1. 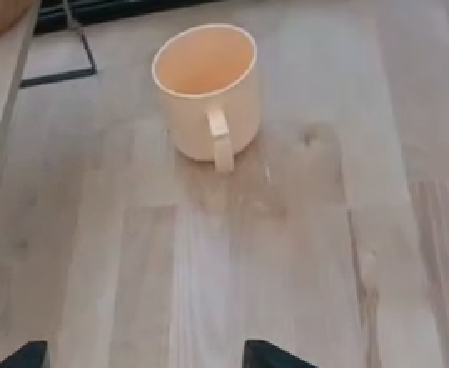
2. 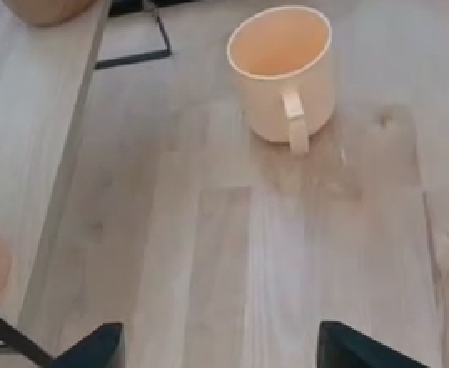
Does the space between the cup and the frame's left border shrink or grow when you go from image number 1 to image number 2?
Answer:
grow
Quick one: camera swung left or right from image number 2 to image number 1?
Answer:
right
